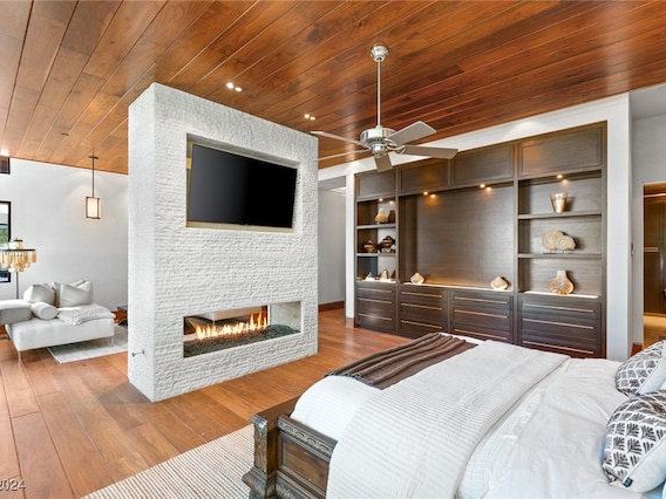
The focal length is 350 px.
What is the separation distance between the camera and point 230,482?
2100mm

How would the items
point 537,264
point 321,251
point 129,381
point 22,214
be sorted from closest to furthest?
point 129,381 → point 537,264 → point 22,214 → point 321,251

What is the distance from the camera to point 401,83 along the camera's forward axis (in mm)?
3359

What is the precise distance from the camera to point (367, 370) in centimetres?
206

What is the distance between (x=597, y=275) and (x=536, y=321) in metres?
0.92

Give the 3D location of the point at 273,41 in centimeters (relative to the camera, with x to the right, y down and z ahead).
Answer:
(-45, -159, 267)

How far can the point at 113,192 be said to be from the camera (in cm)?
685

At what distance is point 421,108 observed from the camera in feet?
13.1

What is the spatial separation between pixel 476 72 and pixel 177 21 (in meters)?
2.52

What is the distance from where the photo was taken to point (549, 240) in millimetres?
4513

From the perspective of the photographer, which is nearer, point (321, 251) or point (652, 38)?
point (652, 38)

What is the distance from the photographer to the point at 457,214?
18.1ft

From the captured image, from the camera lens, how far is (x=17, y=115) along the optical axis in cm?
405

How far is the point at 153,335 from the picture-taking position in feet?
10.6

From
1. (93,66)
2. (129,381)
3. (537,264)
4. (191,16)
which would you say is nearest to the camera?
(191,16)

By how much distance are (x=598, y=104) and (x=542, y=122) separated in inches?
22.2

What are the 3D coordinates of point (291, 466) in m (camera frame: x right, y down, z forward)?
(-0.22, 1.14, 1.83)

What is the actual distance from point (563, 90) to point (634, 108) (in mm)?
1304

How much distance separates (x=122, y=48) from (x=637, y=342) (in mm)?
6723

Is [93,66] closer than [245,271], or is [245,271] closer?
[93,66]

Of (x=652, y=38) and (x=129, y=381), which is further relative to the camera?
(x=129, y=381)

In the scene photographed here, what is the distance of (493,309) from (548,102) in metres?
2.61

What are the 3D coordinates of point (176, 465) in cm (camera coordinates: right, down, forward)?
(-101, 139, 224)
